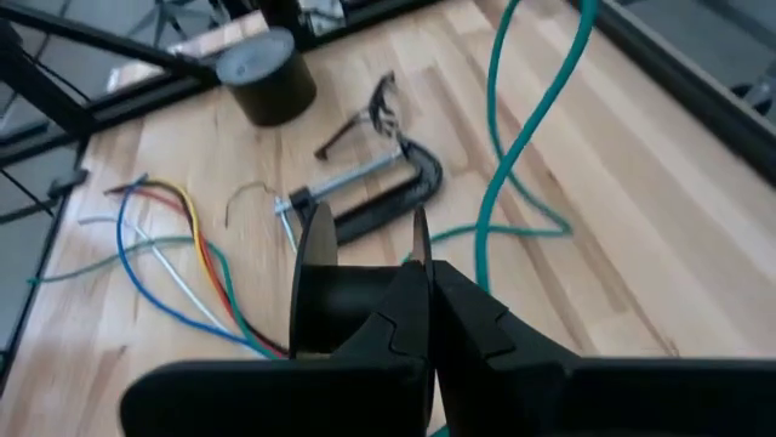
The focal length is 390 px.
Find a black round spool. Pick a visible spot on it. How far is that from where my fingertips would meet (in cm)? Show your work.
Where the fingertips would meet: at (424, 282), depth ≈ 10.9 cm
Black round spool: at (262, 72), depth ≈ 45.9 cm
Ahead = object depth - fingertip depth = 45.9 - 10.9 = 35.0 cm
Right of the fingertips ≈ -15.7 cm
Down from the fingertips ≈ -18.6 cm
Distance = √(ahead² + right² + down²) = √(35.0² + (-15.7)² + (-18.6)²) = 42.6 cm
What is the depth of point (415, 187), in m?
0.387
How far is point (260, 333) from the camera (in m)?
0.354
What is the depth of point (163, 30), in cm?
250.6
